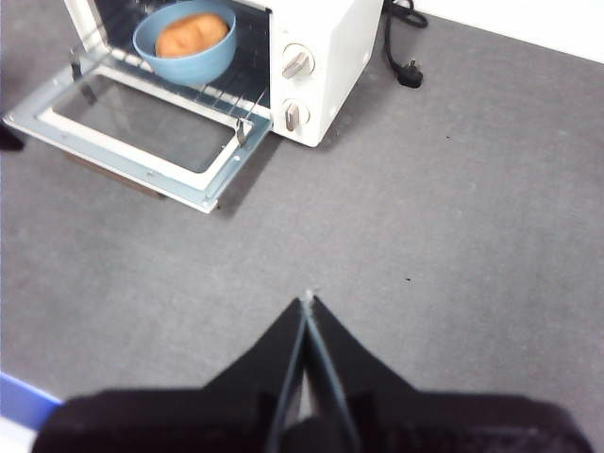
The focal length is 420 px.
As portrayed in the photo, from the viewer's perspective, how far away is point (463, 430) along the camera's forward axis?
0.05m

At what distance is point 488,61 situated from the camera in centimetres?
72.6

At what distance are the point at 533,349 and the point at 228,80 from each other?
1.610 feet

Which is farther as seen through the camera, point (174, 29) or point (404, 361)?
point (174, 29)

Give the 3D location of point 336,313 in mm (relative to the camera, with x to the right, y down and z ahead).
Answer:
(30, 99, 474)

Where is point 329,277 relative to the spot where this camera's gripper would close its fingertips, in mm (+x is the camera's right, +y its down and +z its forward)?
(24, 36, 362)

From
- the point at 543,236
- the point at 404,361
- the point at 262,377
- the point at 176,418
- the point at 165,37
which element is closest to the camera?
the point at 176,418

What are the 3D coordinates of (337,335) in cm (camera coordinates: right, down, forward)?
(0.7, 2.7, 10.2)

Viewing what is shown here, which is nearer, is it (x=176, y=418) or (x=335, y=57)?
(x=176, y=418)

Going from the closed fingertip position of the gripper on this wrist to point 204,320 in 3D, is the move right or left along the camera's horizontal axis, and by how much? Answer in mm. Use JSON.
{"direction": "left", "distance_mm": 113}

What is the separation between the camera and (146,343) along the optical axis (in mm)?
440

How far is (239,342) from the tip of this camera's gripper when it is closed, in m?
0.34

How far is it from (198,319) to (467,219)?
1.164 ft

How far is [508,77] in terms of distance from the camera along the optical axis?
2.326ft

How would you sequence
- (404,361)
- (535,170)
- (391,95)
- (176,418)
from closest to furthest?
1. (176,418)
2. (404,361)
3. (535,170)
4. (391,95)

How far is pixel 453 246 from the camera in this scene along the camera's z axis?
53.0cm

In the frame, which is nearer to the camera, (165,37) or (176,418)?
(176,418)

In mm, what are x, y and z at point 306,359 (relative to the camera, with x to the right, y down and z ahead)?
(-1, 37, 116)

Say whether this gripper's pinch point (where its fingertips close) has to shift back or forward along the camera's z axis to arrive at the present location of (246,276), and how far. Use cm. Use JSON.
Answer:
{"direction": "forward", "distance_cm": 35.5}

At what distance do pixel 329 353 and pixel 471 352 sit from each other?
0.42 meters

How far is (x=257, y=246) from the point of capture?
510 mm

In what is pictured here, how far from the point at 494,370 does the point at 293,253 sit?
0.829ft

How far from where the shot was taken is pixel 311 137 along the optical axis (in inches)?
21.67

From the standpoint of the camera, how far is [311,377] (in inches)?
4.39

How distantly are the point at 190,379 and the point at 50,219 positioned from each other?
26.0 cm

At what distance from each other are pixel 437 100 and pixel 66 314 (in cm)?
58.2

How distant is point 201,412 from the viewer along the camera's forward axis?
54 mm
